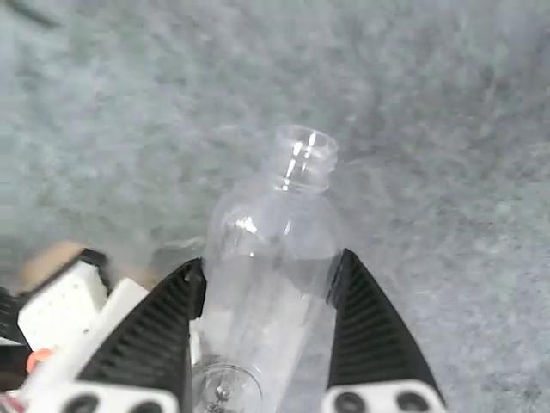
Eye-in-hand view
- What depth would a depth sensor at the camera report for point (371, 158) in mm? Reply in plain English.
- Roughly 202 mm from the viewpoint.
- how far apart point (310, 40) and point (57, 26)
[mm] Reply in plain English.
- The distance is about 118 mm.
- how far away is point (139, 256) from the camera in this shot
[mm] Reply in plain English.
- Its depth is about 229 mm.
- Please tell me the depth of point (518, 127) as seen from the camera. [mm] Reply in plain English.
- Point (518, 127) sits about 193 mm away.
- Depth estimate for point (535, 119), please. [mm] Reply in plain English.
- Roughly 191 mm.
